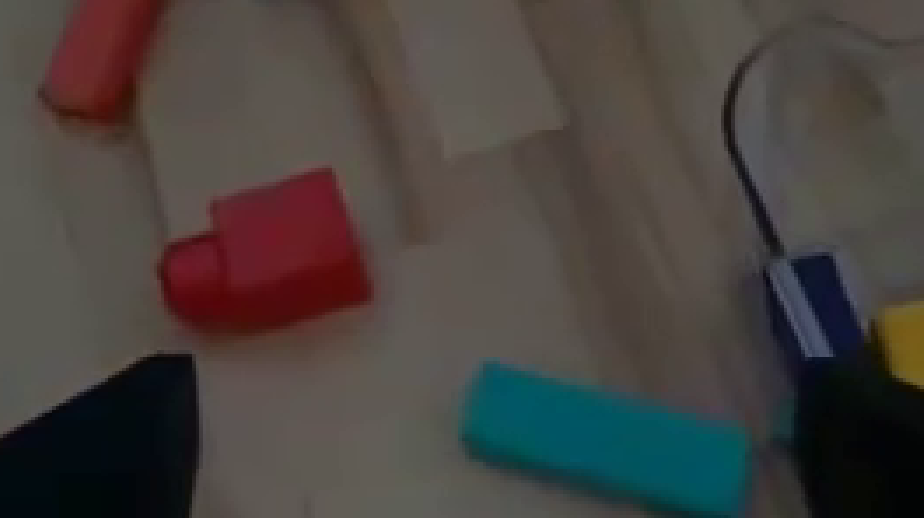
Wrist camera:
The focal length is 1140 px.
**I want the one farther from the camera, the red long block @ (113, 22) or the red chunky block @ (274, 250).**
The red long block

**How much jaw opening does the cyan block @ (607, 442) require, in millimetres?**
28 mm

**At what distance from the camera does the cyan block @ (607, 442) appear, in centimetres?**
30.6 cm

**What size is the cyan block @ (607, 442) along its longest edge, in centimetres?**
7.8 cm

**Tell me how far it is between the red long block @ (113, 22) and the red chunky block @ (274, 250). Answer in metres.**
0.120 m

